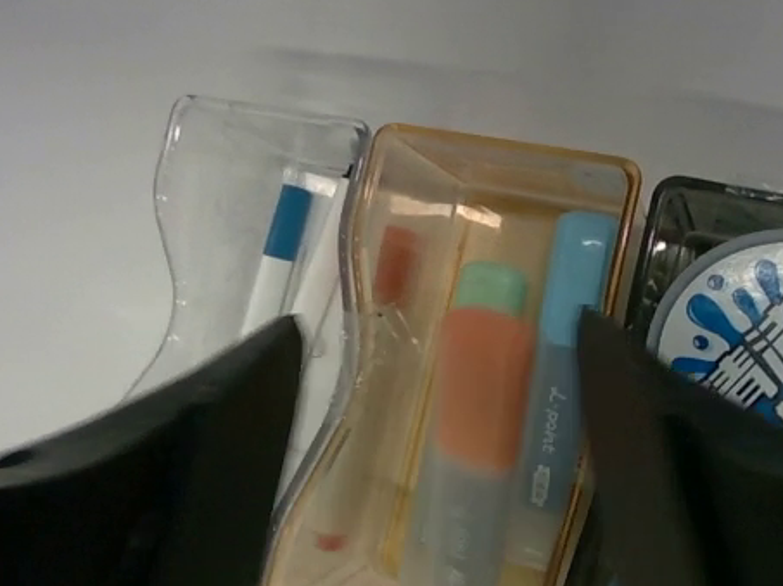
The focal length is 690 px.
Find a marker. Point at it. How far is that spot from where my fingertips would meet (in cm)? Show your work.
Where the fingertips would meet: at (439, 327), depth ≈ 14.9 cm
Marker: at (572, 284), depth ≈ 22.4 cm
Ahead = object depth − fingertip depth = 22.4 − 14.9 = 7.5 cm
Right of the fingertips ≈ 4.1 cm
Down from the fingertips ≈ -0.4 cm
Straight-line distance = √(ahead² + right² + down²) = √(7.5² + 4.1² + (-0.4)²) = 8.6 cm
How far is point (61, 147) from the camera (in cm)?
34.8
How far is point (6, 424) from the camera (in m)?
0.331
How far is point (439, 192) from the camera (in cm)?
23.9
